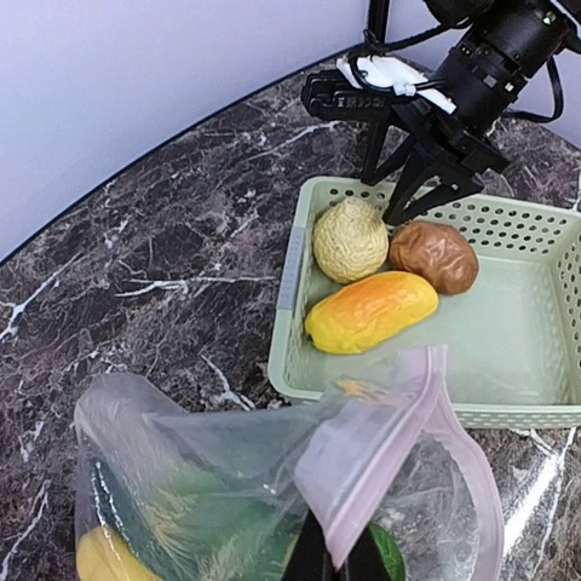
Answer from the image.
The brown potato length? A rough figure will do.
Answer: Around 9 centimetres, longest side.
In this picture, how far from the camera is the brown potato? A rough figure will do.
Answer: It's 37 centimetres away.
